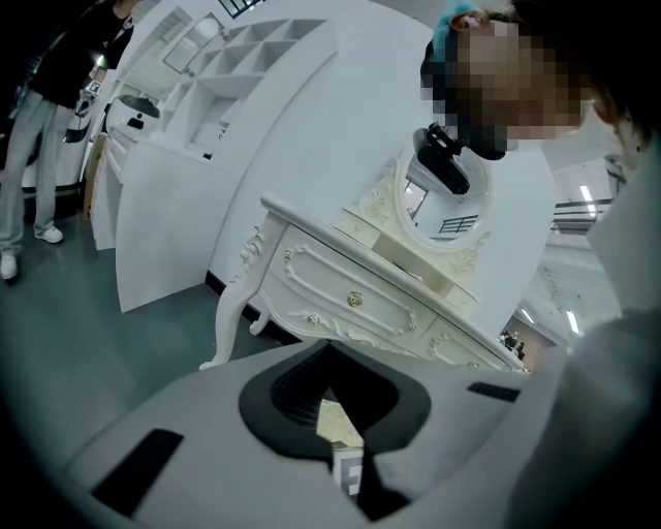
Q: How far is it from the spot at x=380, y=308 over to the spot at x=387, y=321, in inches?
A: 1.6 in
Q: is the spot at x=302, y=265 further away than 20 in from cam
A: no
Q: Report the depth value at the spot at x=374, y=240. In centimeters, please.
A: 56.9 cm
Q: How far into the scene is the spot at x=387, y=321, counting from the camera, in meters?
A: 0.326 m
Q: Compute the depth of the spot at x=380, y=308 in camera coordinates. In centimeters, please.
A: 32.0 cm
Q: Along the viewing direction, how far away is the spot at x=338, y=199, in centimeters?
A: 69.4 cm
